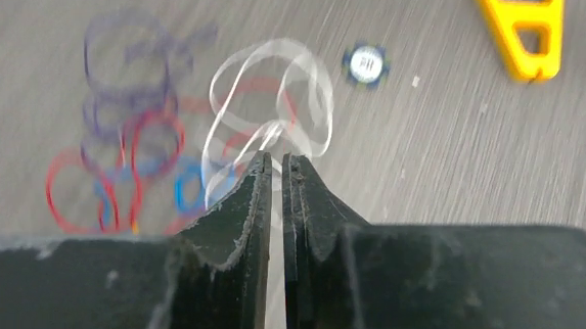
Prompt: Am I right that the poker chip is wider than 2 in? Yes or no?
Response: No.

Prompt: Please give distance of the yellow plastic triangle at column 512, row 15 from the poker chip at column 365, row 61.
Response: 5.6 in.

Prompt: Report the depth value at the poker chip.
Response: 14.6 in.

